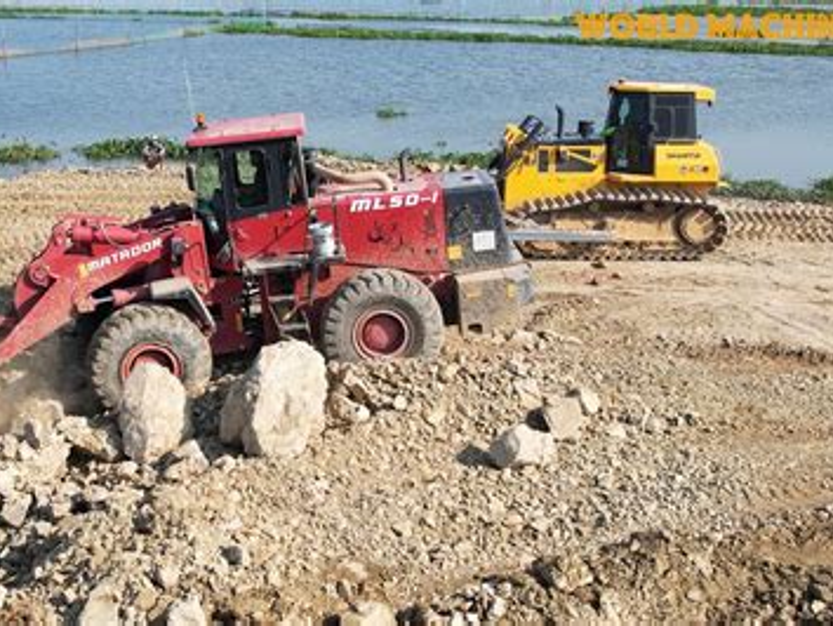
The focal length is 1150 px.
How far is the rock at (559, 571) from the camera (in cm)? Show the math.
Endpoints: (533, 574), (593, 572)
True size ≈ 38.9 cm
Size in pixels = √((593 - 533)² + (574 - 572)²) = 60 px
Depth = focal length · true size / size in pixels = 1150 · 38.9 / 60 = 745.6 cm
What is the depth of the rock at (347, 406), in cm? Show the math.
Endpoints: (328, 397), (369, 419)
True size ≈ 37.8 cm
Size in pixels = √((369 - 328)² + (419 - 397)²) = 47 px
Depth = focal length · true size / size in pixels = 1150 · 37.8 / 47 = 924.9 cm
